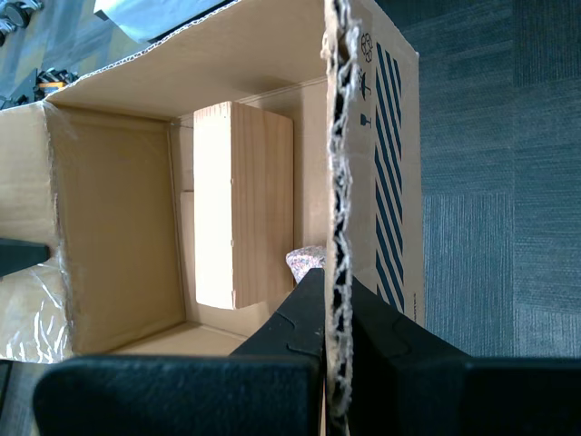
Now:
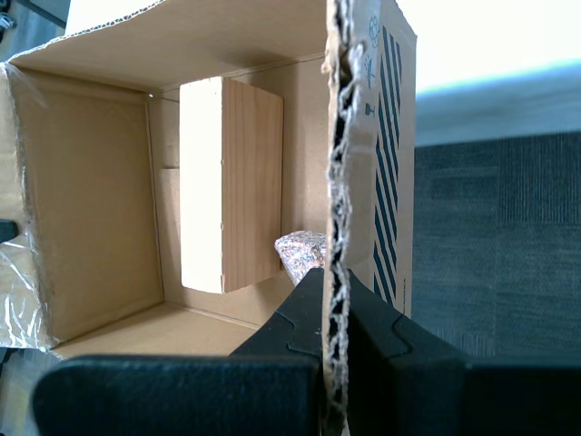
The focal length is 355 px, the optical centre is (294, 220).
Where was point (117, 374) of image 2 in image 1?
on the gripper
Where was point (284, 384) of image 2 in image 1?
on the gripper
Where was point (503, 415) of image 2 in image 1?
on the gripper
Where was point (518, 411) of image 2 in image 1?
on the gripper
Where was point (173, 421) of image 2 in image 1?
on the gripper
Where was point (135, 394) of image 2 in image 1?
on the gripper
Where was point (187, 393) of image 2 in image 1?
on the gripper
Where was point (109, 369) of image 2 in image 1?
on the gripper
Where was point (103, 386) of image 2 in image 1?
on the gripper
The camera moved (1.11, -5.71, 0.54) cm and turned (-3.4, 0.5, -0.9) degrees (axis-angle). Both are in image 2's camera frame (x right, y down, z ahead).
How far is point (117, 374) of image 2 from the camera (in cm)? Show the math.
In image 1: it moves with the camera, so can't triangulate
Estimated depth ≈ 3.5 cm
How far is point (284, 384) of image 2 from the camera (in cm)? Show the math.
In image 1: it moves with the camera, so can't triangulate
Estimated depth ≈ 3.6 cm
